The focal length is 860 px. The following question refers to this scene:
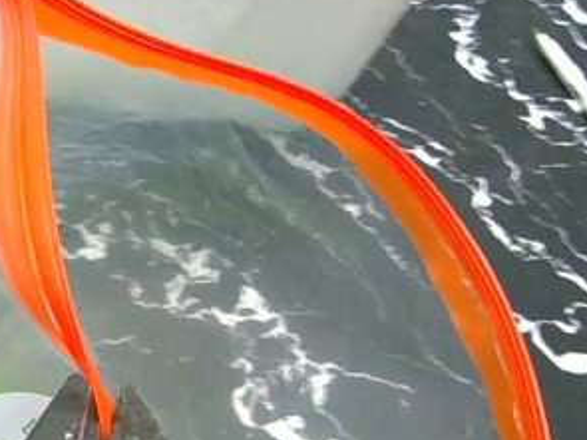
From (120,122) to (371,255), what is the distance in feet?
0.497

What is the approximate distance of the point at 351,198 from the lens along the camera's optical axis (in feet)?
1.622

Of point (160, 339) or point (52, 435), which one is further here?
point (160, 339)

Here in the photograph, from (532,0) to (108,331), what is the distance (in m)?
0.391

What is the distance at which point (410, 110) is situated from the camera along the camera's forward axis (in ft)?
1.774

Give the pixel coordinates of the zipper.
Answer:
(20, 192)

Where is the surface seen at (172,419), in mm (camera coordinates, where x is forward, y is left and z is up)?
(385, 55, -91)

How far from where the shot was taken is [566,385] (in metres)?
0.464

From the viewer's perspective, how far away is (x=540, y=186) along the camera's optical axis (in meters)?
0.539

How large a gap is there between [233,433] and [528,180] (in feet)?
0.813

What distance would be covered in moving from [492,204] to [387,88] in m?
0.093

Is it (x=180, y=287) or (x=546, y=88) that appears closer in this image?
(x=180, y=287)

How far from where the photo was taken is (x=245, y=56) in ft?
1.391

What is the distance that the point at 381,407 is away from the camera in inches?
16.70

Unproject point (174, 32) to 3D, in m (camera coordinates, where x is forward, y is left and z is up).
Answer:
(0.401, 0.056, 0.085)

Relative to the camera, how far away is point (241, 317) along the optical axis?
1.403ft

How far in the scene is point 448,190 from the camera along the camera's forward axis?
515mm

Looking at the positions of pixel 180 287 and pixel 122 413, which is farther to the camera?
pixel 180 287
